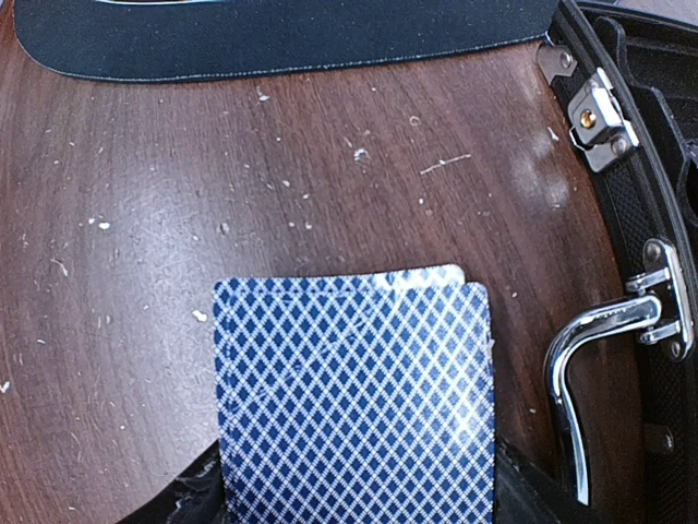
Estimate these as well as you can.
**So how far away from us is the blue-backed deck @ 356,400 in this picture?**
Around 0.076 meters.

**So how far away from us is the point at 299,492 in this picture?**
Around 0.071 meters.

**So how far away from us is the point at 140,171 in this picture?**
Around 0.112 meters.

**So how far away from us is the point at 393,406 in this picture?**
Around 0.076 meters.

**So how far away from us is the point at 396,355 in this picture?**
Around 0.079 meters.

